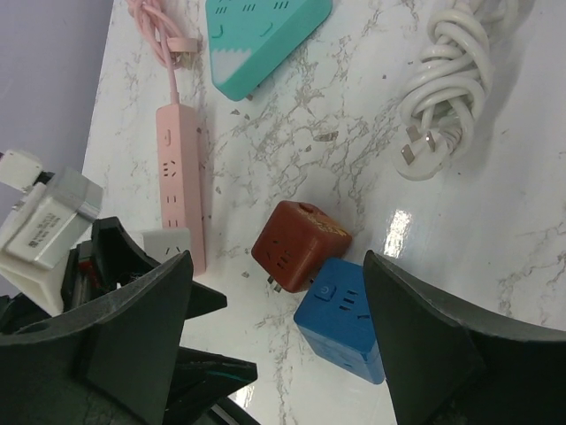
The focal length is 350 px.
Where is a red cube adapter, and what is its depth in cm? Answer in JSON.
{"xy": [299, 238], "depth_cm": 27.0}
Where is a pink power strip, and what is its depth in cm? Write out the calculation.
Position in the image: (178, 123)
Opposite edges: (160, 190), (200, 188)
Apparent size = √((200 − 160)² + (190 − 188)²) = 40 px
Real size ≈ 4.7 cm
Depth = focal length × real size / apparent size = 350 × 4.7 / 40 = 41.1 cm
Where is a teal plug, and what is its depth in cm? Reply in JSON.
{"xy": [252, 33], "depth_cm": 33.1}
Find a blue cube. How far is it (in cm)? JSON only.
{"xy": [332, 318], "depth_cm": 23.2}
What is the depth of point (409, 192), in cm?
27.8
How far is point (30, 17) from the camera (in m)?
0.54
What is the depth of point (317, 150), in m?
0.33
